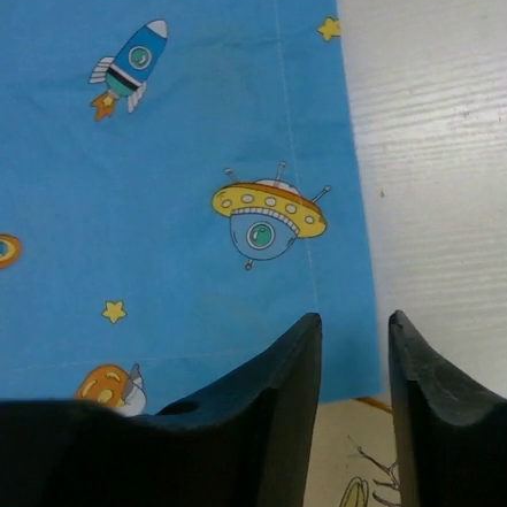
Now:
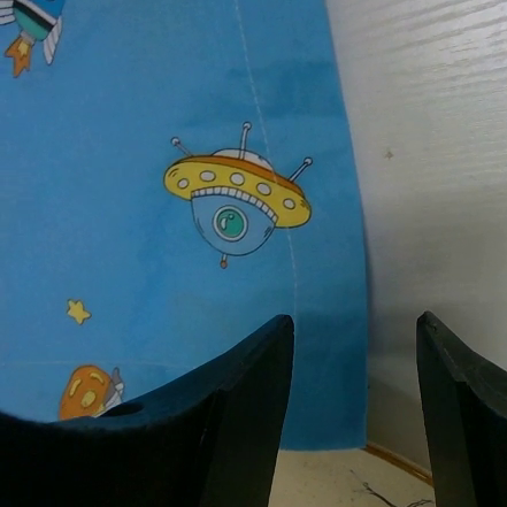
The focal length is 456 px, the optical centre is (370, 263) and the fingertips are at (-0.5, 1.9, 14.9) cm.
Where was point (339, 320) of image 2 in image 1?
[349, 307]
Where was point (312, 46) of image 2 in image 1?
[336, 112]
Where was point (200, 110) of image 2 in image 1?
[248, 151]
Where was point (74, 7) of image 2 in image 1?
[159, 76]
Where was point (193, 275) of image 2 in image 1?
[223, 276]
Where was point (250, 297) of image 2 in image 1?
[270, 293]
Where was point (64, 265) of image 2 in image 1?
[109, 270]
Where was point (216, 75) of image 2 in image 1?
[264, 127]
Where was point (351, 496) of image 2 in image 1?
[346, 462]
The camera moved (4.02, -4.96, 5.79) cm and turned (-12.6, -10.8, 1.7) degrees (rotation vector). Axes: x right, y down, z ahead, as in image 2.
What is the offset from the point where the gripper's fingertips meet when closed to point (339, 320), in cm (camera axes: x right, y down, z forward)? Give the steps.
In image 1: (349, 307)
Lens distortion: small
With the camera's turn undone = (349, 307) rotated by (12.6, 10.8, -1.7) degrees = (436, 205)
Parallax in y = 205 - 320 = -115 px
Pixels from centre = 205 - 263 = -58 px
Depth = (focal length · move down - pixels from centre · move ahead) / parallax = (456 · (-4.96) - (-58) · 5.79) / (-115) = (-2261.76 - (-335.82)) / (-115) = -1925.94 / (-115) = 16.7 cm
Right of the camera = (x - centre x) · depth / focal length = (339 - 370) · 16.7 / 456 = -1.1 cm
Down from the camera = (y - centre y) · depth / focal length = (320 - 263) · 16.7 / 456 = 2.1 cm
Offset = (right, down, depth) - fingertips = (-1.1, 2.1, 16.7) - (-0.5, 1.9, 14.9) = (-0.6, 0.2, 1.8) cm
Between the fingers? maybe
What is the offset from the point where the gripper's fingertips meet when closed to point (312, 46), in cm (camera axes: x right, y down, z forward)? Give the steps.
In image 1: (336, 112)
Lens distortion: small
With the camera's turn undone = (336, 112) rotated by (12.6, 10.8, -1.7) degrees = (417, -11)
Parallax in x = 417 - 312 = 105 px
Pixels from centre = 417 - 370 = 47 px
Depth = (focal length · move right - pixels from centre · move ahead) / parallax = (456 · 4.02 - 47 · 5.79) / 105 = (1833.12 - 272.13) / 105 = 1560.99 / 105 = 14.9 cm
Right of the camera = (x - centre x) · depth / focal length = (312 - 370) · 14.9 / 456 = -1.9 cm
Down from the camera = (y - centre y) · depth / focal length = (46 - 263) · 14.9 / 456 = -7.1 cm
Offset = (right, down, depth) - fingertips = (-1.9, -7.1, 14.9) - (-0.5, 1.9, 14.9) = (-1.4, -9.0, 0.0) cm
Between the fingers? no
